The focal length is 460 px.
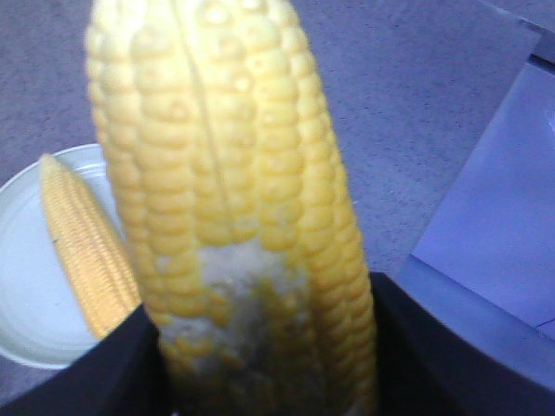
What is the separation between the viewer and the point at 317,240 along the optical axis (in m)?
0.085

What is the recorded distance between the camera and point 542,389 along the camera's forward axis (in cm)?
6.8

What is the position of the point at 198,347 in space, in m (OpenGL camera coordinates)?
(-0.015, -0.026, -0.087)

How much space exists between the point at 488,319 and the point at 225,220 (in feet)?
3.939

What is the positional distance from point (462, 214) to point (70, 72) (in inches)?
30.18

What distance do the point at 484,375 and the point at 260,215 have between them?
43 millimetres

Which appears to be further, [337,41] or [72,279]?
[337,41]

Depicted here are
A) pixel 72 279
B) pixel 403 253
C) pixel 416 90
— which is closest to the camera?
pixel 72 279

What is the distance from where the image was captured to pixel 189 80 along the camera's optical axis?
0.242 ft

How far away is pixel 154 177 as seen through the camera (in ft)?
0.255

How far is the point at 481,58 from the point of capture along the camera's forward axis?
1.807 feet

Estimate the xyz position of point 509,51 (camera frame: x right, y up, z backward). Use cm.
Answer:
(28.3, 19.1, -55.9)

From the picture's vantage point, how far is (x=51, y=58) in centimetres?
50.6

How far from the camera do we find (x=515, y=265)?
984mm

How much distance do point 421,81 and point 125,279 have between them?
1.277 ft

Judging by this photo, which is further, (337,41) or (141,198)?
(337,41)

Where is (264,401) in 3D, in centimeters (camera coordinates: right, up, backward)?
(-0.2, -3.6, -8.8)

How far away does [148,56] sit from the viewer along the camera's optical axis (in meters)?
0.073

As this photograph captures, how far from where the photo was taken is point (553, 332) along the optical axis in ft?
3.637

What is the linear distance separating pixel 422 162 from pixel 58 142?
370 mm

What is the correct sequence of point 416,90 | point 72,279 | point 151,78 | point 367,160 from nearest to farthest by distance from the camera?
point 151,78 < point 72,279 < point 367,160 < point 416,90
